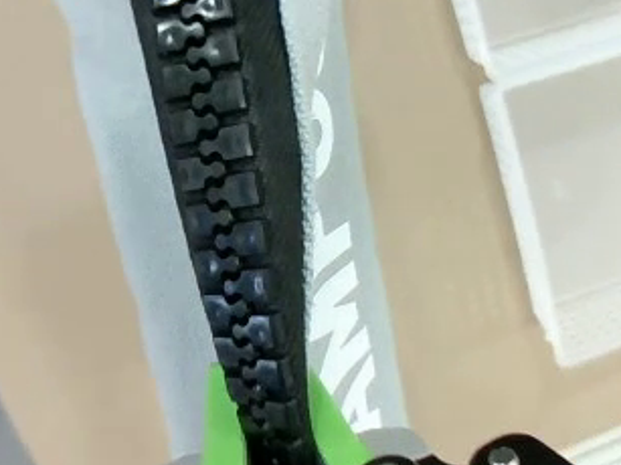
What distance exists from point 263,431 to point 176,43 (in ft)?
0.217

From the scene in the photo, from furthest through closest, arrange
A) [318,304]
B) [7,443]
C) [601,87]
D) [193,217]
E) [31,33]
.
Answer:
1. [7,443]
2. [601,87]
3. [31,33]
4. [318,304]
5. [193,217]

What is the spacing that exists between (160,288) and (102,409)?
1.503 feet

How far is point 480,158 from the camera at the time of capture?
1.760 feet

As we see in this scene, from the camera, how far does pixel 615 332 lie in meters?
0.512

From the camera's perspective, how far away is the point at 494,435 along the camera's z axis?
1.974ft

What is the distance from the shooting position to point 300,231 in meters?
0.120

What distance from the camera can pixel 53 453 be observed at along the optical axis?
1.894 ft

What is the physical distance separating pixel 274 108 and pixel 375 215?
43.0 centimetres

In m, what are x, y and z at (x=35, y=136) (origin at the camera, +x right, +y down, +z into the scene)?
(-0.200, -0.069, 0.506)

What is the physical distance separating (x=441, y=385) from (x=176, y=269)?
1.544 feet

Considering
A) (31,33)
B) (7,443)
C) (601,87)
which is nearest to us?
(31,33)

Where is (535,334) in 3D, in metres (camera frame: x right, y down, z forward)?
(0.183, 0.084, 0.578)

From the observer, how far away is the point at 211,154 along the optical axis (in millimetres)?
113

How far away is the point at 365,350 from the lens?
196 millimetres

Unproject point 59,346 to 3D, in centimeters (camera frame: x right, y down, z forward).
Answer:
(-19.6, 9.2, 55.1)

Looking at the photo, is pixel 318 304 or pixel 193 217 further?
pixel 318 304

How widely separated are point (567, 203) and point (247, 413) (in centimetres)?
47.7

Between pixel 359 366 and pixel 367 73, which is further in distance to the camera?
pixel 367 73

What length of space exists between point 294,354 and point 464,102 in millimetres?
435

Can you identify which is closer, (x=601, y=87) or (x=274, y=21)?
(x=274, y=21)

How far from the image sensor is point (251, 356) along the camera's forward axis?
11.9 cm

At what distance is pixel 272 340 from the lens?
4.63 inches
